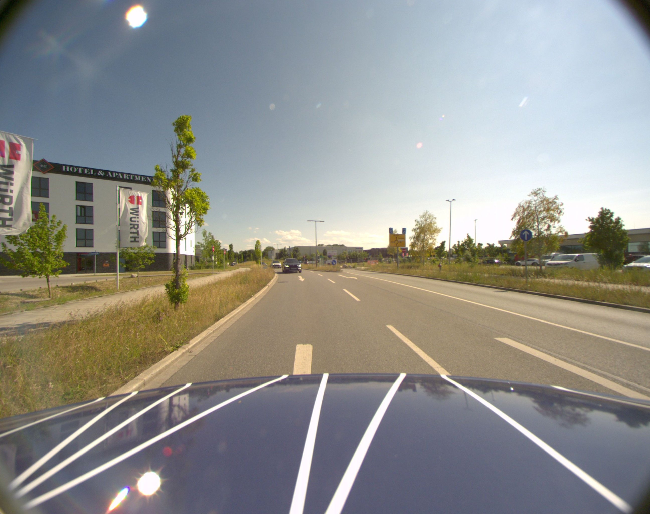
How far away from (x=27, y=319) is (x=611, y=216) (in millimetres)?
32011

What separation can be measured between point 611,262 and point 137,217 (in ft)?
112

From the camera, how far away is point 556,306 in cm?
748

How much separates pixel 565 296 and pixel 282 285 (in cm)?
1297

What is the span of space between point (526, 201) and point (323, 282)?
16252 millimetres

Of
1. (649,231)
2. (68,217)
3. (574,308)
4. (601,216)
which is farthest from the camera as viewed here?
(649,231)

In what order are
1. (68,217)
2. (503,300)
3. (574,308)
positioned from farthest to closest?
(68,217), (503,300), (574,308)

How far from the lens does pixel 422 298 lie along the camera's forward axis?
28.8 feet

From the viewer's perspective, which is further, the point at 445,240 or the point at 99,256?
the point at 445,240

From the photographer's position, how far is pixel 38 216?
11.0m

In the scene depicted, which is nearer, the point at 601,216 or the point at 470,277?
the point at 470,277

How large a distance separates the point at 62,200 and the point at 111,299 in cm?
3497

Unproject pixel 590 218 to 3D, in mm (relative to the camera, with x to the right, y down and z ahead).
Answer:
(20642, -3190, 17818)

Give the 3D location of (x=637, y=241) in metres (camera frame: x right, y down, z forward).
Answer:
(57.31, -3.27, 42.07)

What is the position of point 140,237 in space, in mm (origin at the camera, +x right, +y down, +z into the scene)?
(-12511, -1509, 15369)

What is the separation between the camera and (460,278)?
47.0ft

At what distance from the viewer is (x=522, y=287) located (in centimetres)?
987

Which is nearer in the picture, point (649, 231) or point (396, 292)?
point (396, 292)

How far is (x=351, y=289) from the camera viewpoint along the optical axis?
11438 millimetres

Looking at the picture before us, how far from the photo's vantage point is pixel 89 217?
31.5 meters

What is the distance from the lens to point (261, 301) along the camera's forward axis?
896cm

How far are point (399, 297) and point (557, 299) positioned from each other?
5.49 meters

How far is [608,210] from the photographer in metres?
17.3
